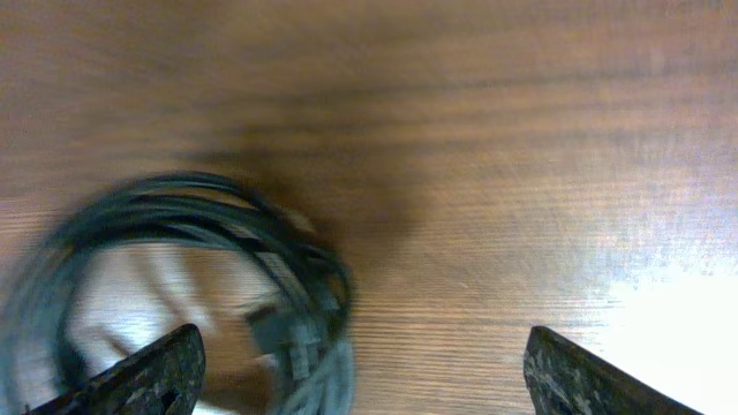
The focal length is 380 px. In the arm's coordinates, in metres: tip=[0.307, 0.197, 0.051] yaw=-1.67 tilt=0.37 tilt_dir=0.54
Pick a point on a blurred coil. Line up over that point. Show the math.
Blurred coil: at (174, 265)
Where the gripper would land: (400, 269)
Error right in the image: about -0.111 m
Error up in the image: about -0.007 m
Image right, in the arm's axes = (cos(yaw), sin(yaw)) = (cos(-1.67), sin(-1.67)) = (-0.099, -0.995)
Image up, in the arm's axes = (-sin(yaw), cos(yaw)) = (0.995, -0.099)
Move = error right * image right + error up * image up = -0.111 * (-0.099, -0.995) + (-0.007) * (0.995, -0.099) = (0.004, 0.111) m
Goal = tip + move = (0.307, 0.197) + (0.004, 0.111) = (0.311, 0.308) m
Length of the move = sqrt(0.004^2 + 0.111^2) = 0.111 m
Already lined up (within 0.02 m)? 0.111 >= 0.02, so no
